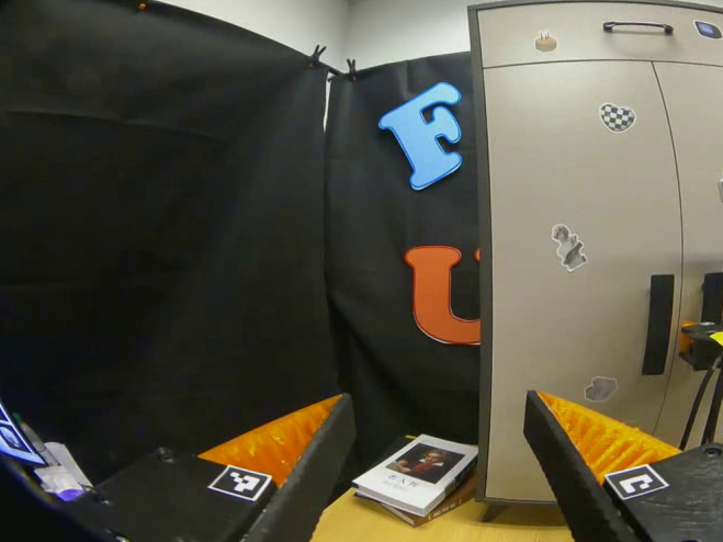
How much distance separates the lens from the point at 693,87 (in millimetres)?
240

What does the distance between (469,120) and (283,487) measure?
0.958 meters

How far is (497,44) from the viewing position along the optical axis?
375 millimetres

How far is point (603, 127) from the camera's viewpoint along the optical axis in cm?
32.1

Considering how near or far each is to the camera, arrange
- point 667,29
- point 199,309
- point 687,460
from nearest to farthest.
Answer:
point 687,460, point 667,29, point 199,309

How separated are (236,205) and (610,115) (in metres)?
0.752

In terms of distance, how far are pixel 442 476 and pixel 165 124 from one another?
953 millimetres

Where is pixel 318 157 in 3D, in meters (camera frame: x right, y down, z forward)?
(-0.134, -0.359, 0.951)

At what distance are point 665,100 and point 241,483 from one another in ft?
1.807

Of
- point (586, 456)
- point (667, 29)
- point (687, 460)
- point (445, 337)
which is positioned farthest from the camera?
point (445, 337)

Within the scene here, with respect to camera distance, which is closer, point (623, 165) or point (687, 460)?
point (687, 460)

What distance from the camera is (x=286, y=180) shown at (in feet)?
2.863

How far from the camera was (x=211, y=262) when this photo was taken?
2.390ft

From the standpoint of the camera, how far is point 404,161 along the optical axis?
37.22 inches

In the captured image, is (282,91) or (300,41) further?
(300,41)

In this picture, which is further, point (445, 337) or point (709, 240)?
point (445, 337)

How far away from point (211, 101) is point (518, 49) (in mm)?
655

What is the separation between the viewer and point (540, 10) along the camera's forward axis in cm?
33.3

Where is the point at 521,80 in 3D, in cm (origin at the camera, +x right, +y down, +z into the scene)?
(19.8, -28.9, 36.6)

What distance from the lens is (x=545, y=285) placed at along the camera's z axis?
1.253ft

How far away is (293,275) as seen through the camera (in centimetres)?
89.4

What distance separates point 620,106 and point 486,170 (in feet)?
0.683

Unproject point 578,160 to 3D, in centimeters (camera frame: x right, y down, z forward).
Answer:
(25.7, -15.2, 34.4)
